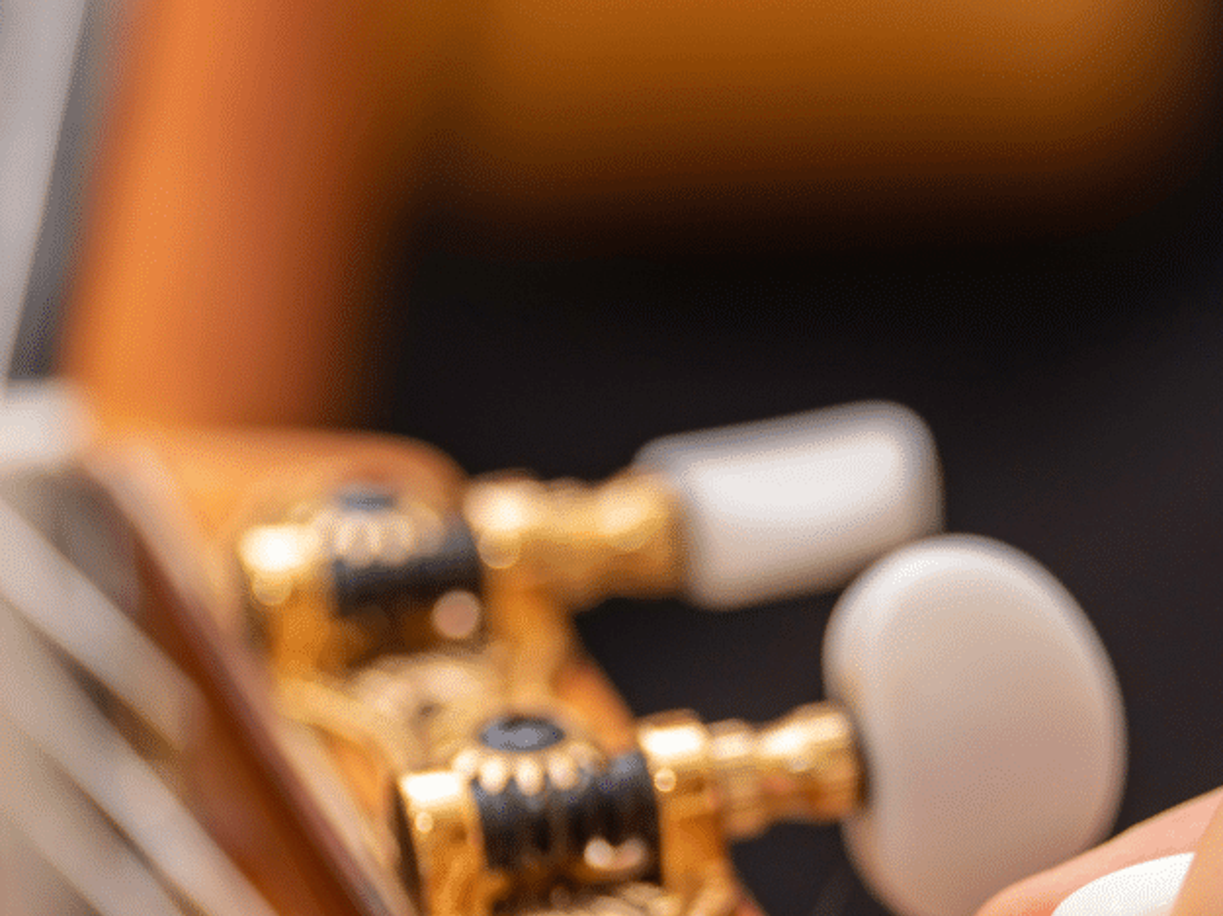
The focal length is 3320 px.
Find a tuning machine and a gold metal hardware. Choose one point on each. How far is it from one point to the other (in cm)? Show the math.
Tuning machine: at (884, 760), depth: about 18.3 cm
Gold metal hardware: at (620, 881), depth: about 17.7 cm
Gap across the image: about 1.5 cm
Depth gap = 18.3 - 17.7 = 0.6 cm
Total distance = sqrt(gap across the image^2 + depth gap^2) = sqrt(1.5^2 + 0.6^2) = 1.6 cm
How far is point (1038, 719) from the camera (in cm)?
18.2
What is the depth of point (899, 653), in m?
0.180
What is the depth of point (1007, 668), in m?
0.181
